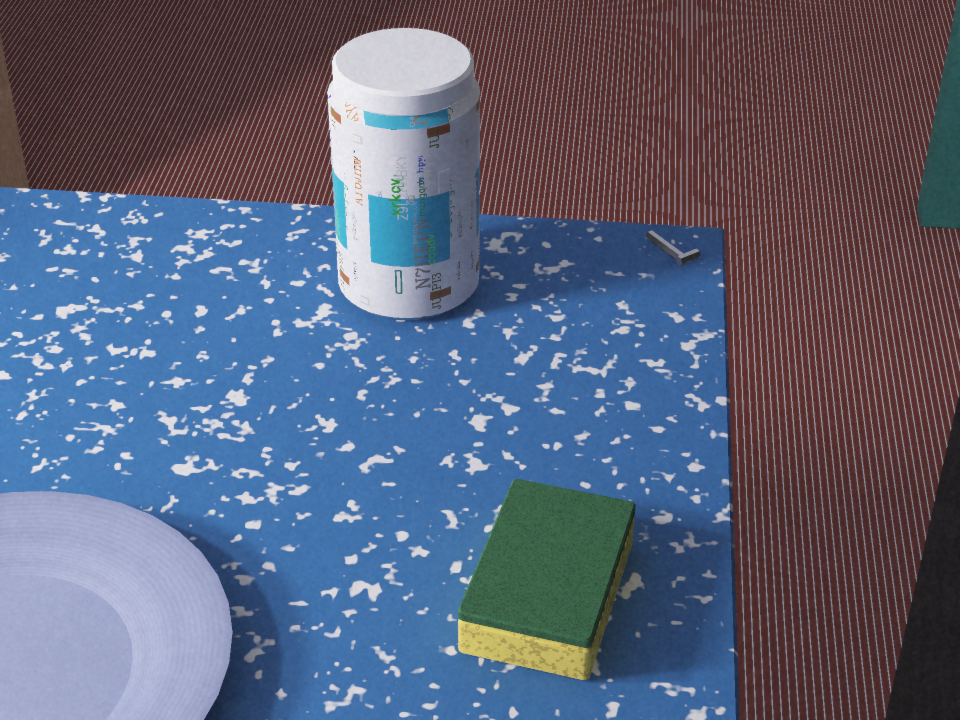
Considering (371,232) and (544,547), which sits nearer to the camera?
(544,547)

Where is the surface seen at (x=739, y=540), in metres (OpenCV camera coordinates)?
(0.314, 0.218, 2.039)

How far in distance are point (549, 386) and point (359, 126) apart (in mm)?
177

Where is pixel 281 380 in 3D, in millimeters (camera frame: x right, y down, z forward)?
(-110, 11, 938)

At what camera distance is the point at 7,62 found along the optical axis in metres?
2.998

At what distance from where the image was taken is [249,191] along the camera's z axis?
8.730ft

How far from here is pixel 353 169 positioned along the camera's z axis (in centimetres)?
92.6

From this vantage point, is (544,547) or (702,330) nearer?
(544,547)

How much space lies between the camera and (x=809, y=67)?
117.96 inches

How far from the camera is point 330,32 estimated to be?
3.095 metres

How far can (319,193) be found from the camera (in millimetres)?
2657

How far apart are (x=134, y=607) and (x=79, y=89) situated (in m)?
2.271

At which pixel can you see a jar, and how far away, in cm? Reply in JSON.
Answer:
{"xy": [405, 172], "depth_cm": 91.5}

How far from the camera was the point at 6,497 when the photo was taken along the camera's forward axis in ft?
2.747

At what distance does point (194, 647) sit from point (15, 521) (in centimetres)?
12.9

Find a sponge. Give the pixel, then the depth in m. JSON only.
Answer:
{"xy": [547, 579], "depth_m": 0.777}

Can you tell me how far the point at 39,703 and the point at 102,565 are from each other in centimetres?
8.3

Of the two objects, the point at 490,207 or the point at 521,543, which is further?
the point at 490,207

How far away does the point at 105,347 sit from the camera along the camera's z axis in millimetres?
961
